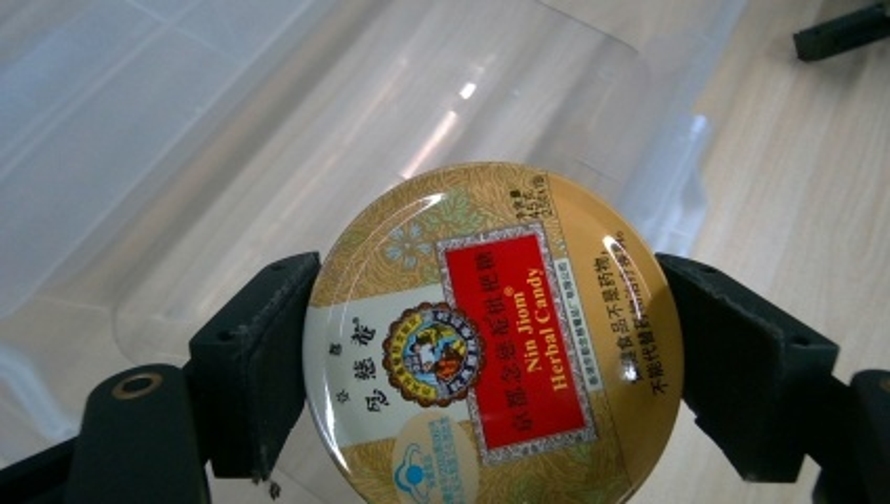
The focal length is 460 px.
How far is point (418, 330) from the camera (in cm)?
7.8
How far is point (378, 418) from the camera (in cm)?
7.6
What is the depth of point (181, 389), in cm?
6.2
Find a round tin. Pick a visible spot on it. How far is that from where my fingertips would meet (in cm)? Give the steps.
Where the fingertips would meet: at (484, 282), depth ≈ 11.4 cm
Round tin: at (492, 347), depth ≈ 7.8 cm
Forward = object depth - fingertip depth = 7.8 - 11.4 = -3.6 cm
Right of the fingertips ≈ -0.2 cm
Down from the fingertips ≈ 0.9 cm
Distance = √(forward² + right² + down²) = √((-3.6)² + (-0.2)² + 0.9²) = 3.7 cm
